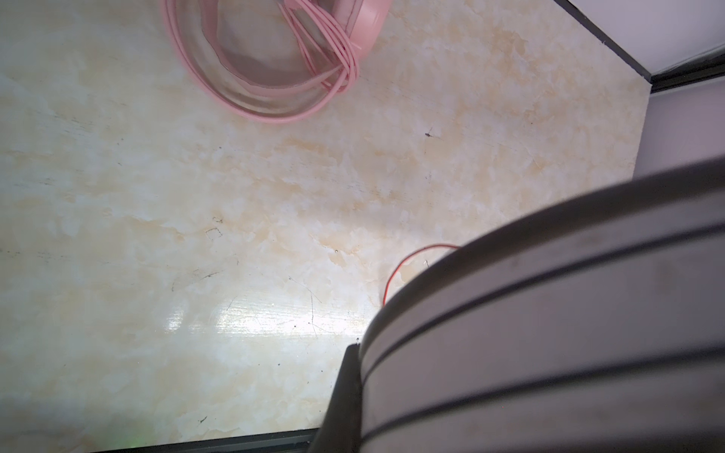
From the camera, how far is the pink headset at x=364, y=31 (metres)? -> about 0.249 m
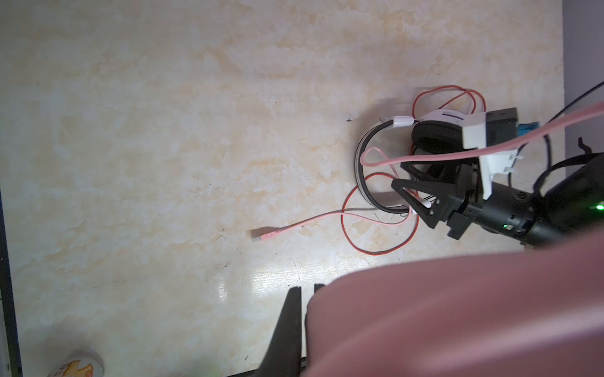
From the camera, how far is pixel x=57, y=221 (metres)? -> about 0.312 m
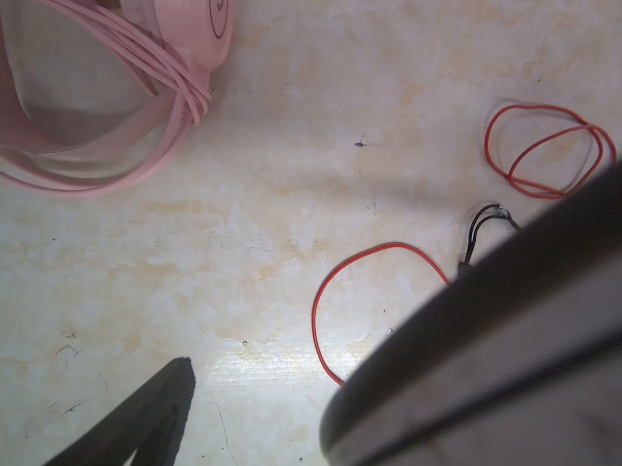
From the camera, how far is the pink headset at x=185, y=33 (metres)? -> about 0.163 m
